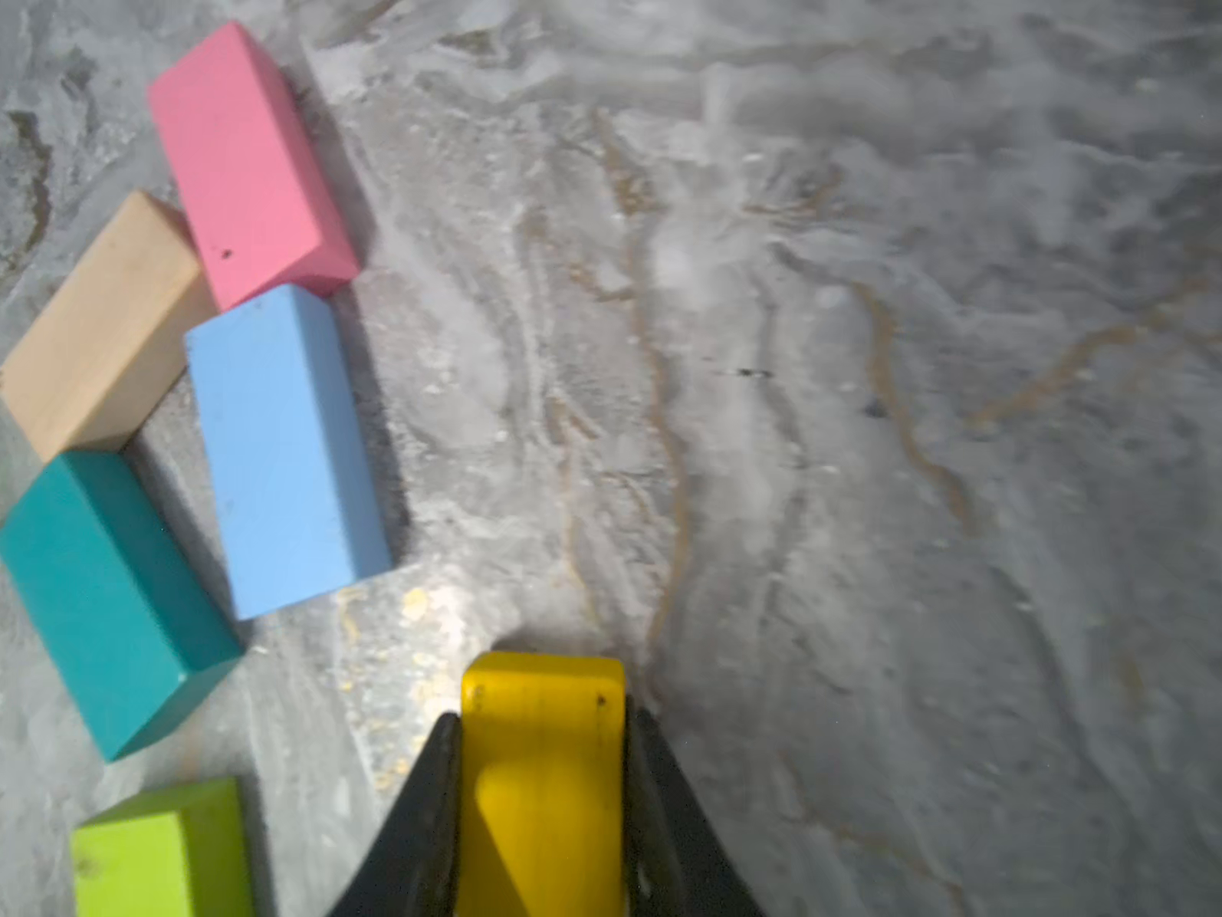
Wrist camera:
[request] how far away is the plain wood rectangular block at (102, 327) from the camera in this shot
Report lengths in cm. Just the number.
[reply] 11.6
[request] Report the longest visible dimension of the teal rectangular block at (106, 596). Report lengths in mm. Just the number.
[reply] 61
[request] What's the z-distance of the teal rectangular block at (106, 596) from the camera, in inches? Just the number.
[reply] 4.3
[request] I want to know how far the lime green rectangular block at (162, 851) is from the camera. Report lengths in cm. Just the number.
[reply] 9.9
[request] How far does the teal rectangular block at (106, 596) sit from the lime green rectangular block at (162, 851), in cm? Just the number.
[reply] 4.8
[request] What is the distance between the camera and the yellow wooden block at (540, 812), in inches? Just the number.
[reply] 3.0
